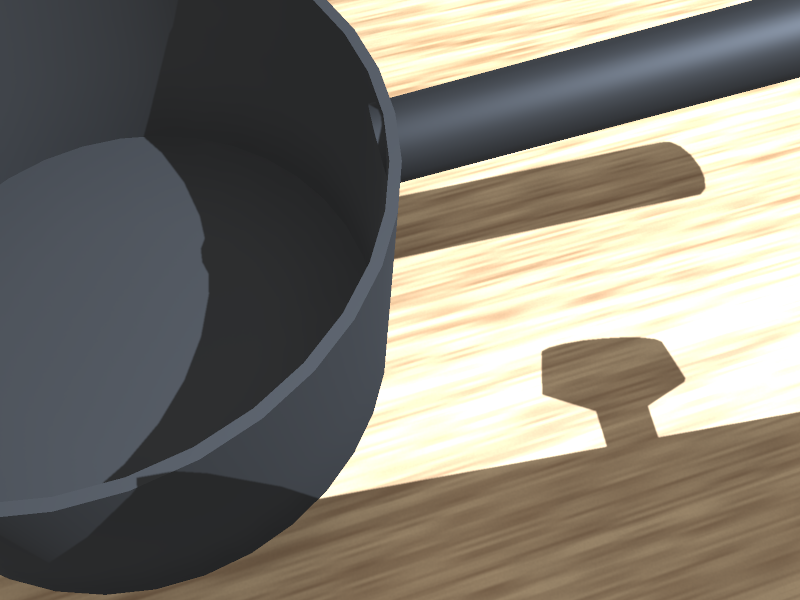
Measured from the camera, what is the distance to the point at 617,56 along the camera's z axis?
0.730 feet

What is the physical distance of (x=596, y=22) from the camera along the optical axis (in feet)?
1.215

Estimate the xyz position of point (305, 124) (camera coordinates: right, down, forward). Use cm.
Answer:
(-3.1, -5.7, 29.5)

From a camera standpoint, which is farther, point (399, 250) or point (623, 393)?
point (399, 250)

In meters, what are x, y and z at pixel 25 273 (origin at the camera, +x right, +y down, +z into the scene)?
(-0.126, -0.009, 0.306)

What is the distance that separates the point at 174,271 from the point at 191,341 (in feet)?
0.090

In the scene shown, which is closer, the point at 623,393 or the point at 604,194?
the point at 623,393

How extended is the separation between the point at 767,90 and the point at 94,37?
25.0cm

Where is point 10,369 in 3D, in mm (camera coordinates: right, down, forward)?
(-124, 22, 289)

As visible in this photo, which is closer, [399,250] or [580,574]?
[580,574]

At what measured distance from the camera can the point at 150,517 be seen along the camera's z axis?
7.86 inches

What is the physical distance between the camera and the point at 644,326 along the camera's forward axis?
30.6 centimetres

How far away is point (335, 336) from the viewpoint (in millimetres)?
197

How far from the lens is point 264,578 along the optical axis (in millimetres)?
265

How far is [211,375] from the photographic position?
29.0 centimetres

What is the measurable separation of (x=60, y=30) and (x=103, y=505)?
16.8cm

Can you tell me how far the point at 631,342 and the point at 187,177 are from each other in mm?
165

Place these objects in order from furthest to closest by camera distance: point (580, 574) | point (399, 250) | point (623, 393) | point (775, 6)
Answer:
point (399, 250)
point (623, 393)
point (580, 574)
point (775, 6)

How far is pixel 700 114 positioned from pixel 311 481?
0.208 m

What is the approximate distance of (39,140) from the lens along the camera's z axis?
0.319 metres

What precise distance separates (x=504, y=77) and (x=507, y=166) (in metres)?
0.111

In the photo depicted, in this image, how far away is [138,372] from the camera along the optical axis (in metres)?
0.290

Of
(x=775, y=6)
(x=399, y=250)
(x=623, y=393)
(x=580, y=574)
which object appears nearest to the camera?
(x=775, y=6)
